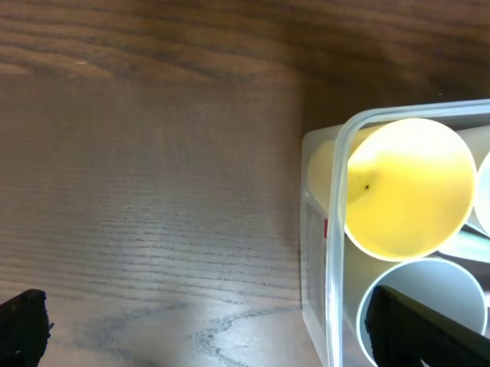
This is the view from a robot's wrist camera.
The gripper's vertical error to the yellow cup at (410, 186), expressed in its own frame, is 2.2 centimetres down.
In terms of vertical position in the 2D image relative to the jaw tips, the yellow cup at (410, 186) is further up.
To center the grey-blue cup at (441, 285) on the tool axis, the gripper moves 15.6 centimetres to the right and 8.0 centimetres down.
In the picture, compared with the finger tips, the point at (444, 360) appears lower.
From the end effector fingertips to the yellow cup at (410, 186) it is 18.4 centimetres.
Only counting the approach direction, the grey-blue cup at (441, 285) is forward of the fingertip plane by 9.5 centimetres.
